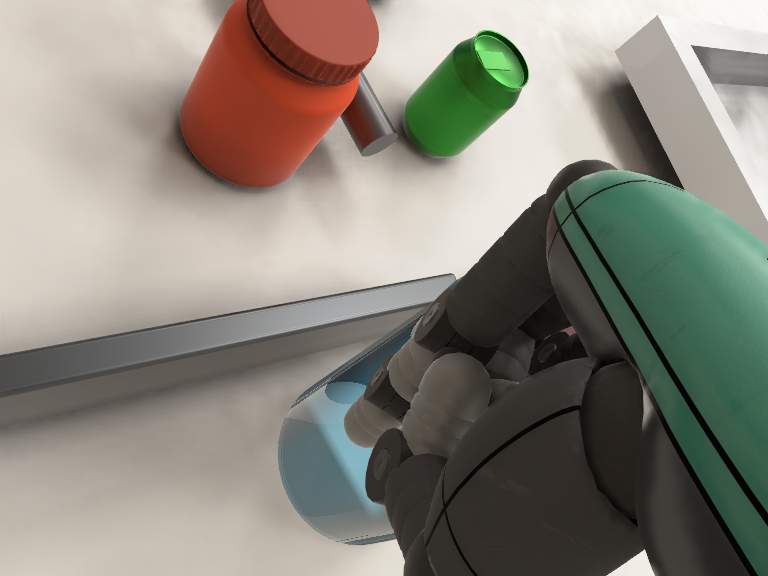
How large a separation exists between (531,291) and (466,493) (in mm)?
55

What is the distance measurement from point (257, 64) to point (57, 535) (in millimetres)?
226

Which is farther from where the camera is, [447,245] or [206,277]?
[447,245]

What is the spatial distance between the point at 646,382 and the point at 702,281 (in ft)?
0.06

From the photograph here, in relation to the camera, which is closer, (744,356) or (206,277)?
(744,356)

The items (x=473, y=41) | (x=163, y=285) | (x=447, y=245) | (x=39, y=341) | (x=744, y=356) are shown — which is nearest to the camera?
(x=744, y=356)

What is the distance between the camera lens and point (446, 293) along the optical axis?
0.17m

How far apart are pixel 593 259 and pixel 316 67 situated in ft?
0.80

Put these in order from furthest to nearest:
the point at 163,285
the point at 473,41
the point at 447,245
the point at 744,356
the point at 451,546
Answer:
the point at 447,245
the point at 473,41
the point at 163,285
the point at 451,546
the point at 744,356

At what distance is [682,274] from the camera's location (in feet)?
0.32

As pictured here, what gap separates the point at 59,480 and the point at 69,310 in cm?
7.8

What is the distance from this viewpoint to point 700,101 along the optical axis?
0.60m

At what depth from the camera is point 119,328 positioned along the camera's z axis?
335 mm

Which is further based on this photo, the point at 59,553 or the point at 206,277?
the point at 206,277

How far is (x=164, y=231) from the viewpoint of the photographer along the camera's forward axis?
0.37 m

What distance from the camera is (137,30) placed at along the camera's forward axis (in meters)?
0.41

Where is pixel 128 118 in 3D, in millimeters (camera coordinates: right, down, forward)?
(-140, -93, 384)

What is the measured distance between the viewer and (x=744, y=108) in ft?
2.50

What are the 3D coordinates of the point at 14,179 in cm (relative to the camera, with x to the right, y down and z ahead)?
(-17.8, -5.2, 33.7)

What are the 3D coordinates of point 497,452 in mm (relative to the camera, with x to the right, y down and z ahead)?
(17, 24, 102)

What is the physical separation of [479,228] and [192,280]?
0.22 meters

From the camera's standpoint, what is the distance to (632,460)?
0.09 metres

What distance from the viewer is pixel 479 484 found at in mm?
104
